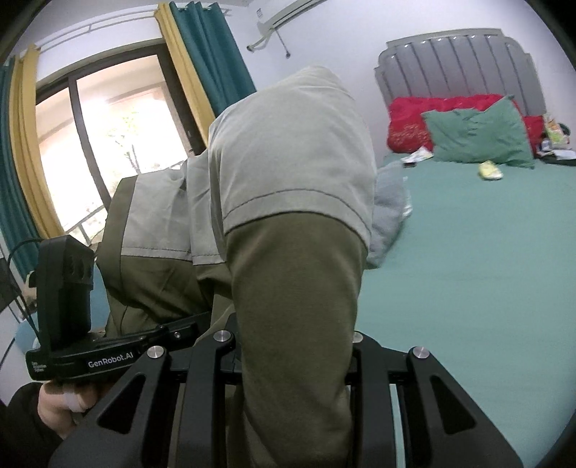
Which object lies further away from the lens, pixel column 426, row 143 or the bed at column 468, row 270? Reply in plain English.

Pixel column 426, row 143, I'd say.

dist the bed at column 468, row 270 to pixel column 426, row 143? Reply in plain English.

Looks like 1098 mm.

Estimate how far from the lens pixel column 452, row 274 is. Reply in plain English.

About 334 mm from the camera.

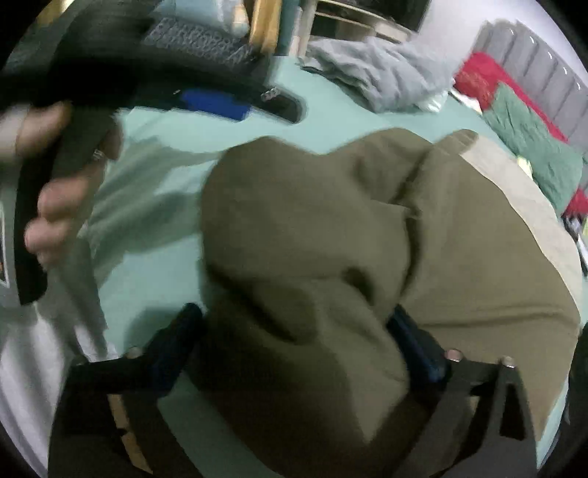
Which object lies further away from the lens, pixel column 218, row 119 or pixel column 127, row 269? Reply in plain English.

Pixel column 218, row 119, I'd say.

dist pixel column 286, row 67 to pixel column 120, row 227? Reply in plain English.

Looks like 434 mm.

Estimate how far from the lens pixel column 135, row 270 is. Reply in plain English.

About 136 mm from the camera.

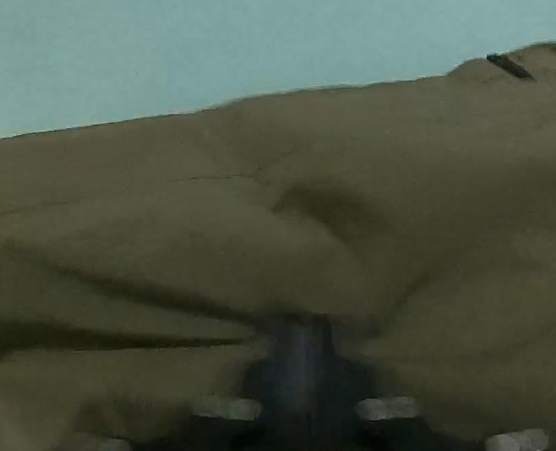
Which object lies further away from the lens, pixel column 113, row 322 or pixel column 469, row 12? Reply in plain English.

Pixel column 469, row 12, I'd say.

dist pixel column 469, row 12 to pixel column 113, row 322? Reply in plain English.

Looks like 329 mm.

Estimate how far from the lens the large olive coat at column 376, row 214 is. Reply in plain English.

About 139 mm from the camera.

